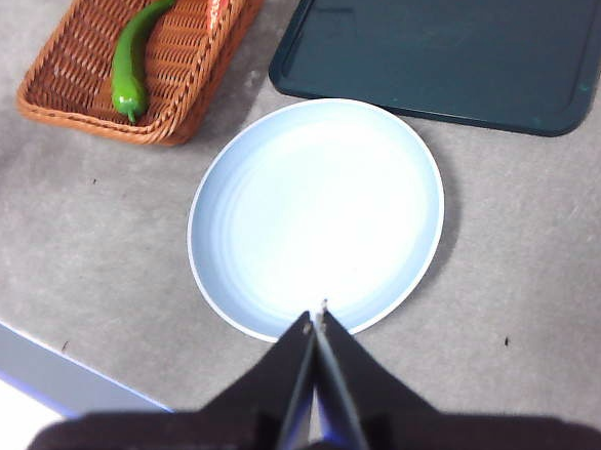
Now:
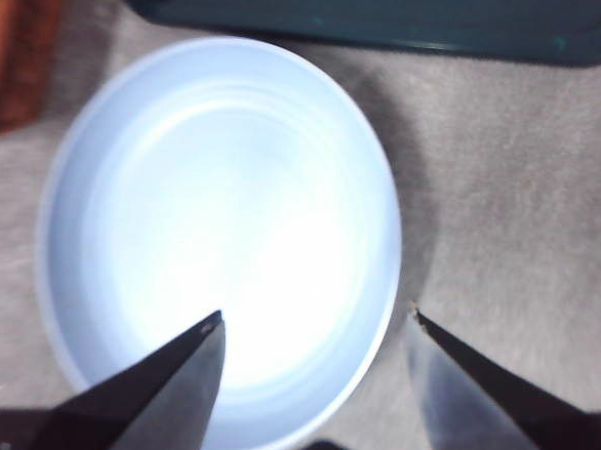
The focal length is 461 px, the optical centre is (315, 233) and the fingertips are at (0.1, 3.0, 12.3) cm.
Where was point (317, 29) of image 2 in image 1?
[393, 103]
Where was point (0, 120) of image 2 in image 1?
[177, 134]
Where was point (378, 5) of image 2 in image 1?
[431, 96]
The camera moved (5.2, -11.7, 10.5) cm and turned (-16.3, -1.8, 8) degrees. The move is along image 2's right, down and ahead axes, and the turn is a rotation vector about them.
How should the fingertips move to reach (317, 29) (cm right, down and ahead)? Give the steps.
In image 1: (393, 103)
Lens distortion: small
Corrected for the turn = (393, 103) rotated by (16.3, 1.8, -8) degrees = (388, -69)
Disparity in y = -69 − 29 = -98 px
Pixels from centre = -69 − 233 = -302 px
Depth = (focal length × move down − pixels from centre × move ahead) / disparity = (461 × (-11.7) − (-302) × 10.5) / (-98) = (-5393.7 − (-3171)) / (-98) = -2222.7 / (-98) = 22.7 cm
Right of the camera = (x − centre x) × depth / focal length = (317 − 315) × 22.7 / 461 = 0.1 cm
Down from the camera = (y − centre y) × depth / focal length = (29 − 233) × 22.7 / 461 = -10.0 cm
Offset = (right, down, depth) − fingertips = (0.1, -10.0, 22.7) − (0.1, 3.0, 12.3) = (0.0, -13.0, 10.4) cm
Is that point where the fingertips would close? no
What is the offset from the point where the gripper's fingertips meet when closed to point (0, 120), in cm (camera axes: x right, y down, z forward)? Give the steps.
In image 1: (177, 134)
Lens distortion: small
Corrected for the turn = (177, 134) rotated by (16.3, 1.8, -8) degrees = (156, 8)
Disparity in x = 156 − 0 = 156 px
Pixels from centre = 156 − 315 = -159 px
Depth = (focal length × move right − pixels from centre × move ahead) / disparity = (461 × 5.2 − (-159) × 10.5) / 156 = (2397.2 − (-1669.5)) / 156 = 4066.7 / 156 = 26.1 cm
Right of the camera = (x − centre x) × depth / focal length = (0 − 315) × 26.1 / 461 = -17.8 cm
Down from the camera = (y − centre y) × depth / focal length = (120 − 233) × 26.1 / 461 = -6.4 cm
Offset = (right, down, depth) − fingertips = (-17.8, -6.4, 26.1) − (0.1, 3.0, 12.3) = (-17.9, -9.4, 13.8) cm
Is that point where the fingertips would close? no
